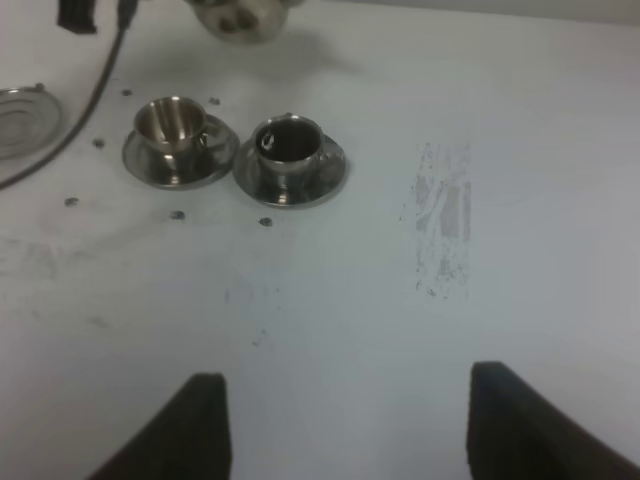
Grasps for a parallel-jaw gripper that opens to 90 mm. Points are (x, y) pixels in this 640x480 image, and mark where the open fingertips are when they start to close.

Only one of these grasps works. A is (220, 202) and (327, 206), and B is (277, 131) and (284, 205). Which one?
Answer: B

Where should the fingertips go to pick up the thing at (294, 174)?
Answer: [[241, 183], [348, 175]]

